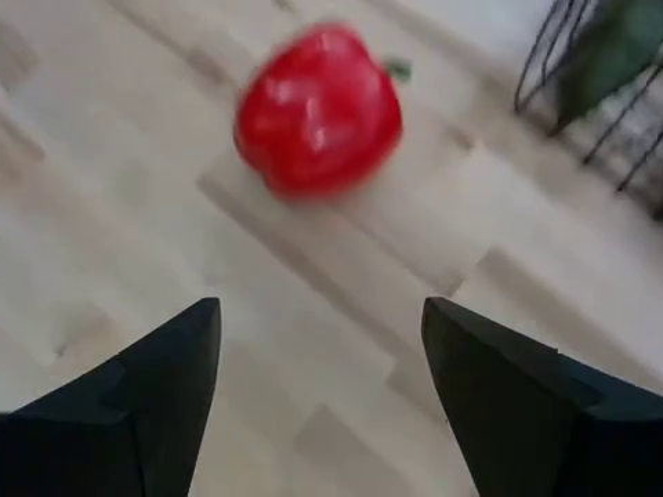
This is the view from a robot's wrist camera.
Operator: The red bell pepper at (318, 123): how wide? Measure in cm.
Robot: That'd be about 7.1 cm.
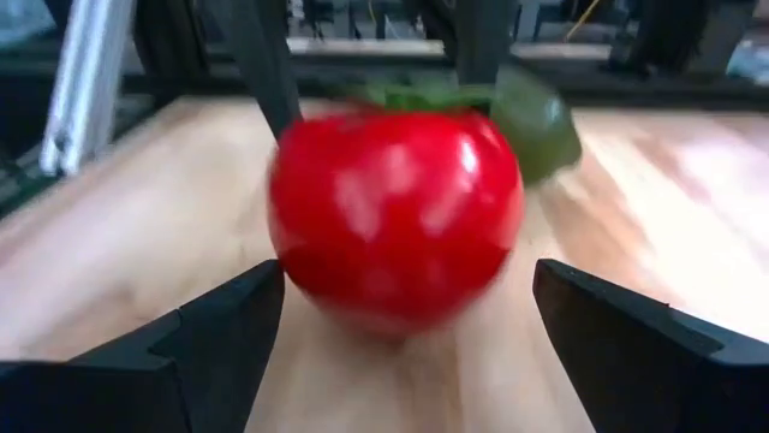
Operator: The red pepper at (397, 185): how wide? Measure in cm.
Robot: That'd be about 6.1 cm.
